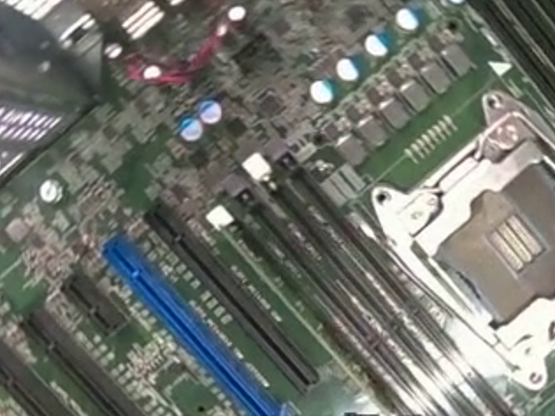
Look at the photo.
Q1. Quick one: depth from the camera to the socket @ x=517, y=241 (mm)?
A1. about 257 millimetres

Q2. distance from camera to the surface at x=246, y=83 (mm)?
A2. about 262 millimetres

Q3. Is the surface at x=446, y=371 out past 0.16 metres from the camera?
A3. yes

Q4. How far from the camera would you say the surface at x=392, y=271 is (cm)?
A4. about 26 centimetres

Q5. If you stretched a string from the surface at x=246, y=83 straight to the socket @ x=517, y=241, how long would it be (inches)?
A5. about 5 inches

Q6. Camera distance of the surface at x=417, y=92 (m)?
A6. about 0.25 metres

